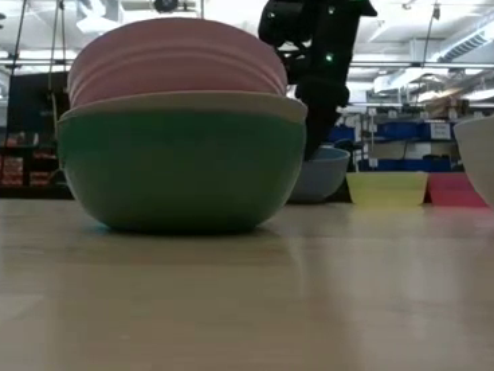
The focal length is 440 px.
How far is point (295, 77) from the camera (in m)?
0.57
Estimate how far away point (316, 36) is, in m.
0.57
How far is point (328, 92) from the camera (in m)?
0.50
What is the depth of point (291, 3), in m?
0.60
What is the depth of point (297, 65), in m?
0.57
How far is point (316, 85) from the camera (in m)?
0.50
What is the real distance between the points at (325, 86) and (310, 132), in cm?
8.6
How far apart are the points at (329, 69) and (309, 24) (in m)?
0.08
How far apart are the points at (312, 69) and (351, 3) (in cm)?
9.5
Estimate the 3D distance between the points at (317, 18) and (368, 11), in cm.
6.4
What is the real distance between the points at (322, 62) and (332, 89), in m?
0.08
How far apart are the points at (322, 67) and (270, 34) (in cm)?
10.1
